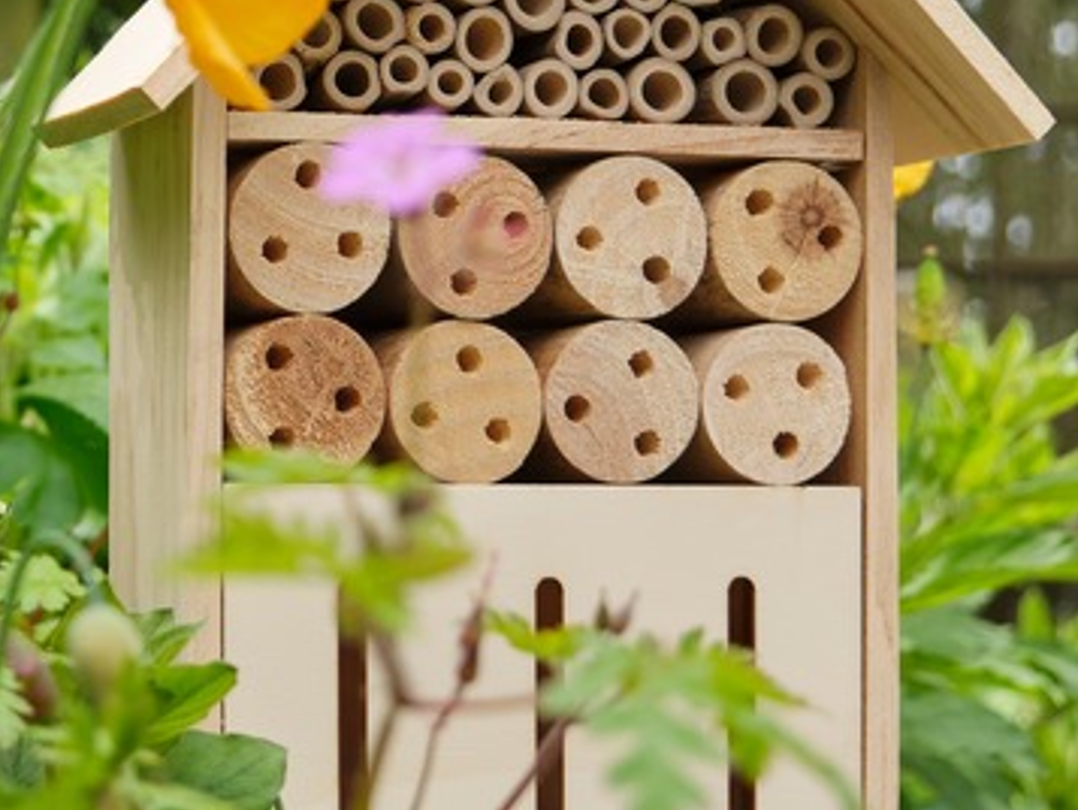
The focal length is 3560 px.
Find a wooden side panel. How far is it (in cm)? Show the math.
Position in the image: (164, 361)
Opposite edges: (194, 89), (194, 651)
Size in pixels = 651 - 89 = 562 px
Physical size ~ 13.2 cm
Distance from the camera = focal length * physical size / size in pixels = 3560 * 13.2 / 562 = 83.6 cm
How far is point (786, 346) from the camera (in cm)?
85.7
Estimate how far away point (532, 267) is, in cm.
84.4
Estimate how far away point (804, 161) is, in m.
0.870
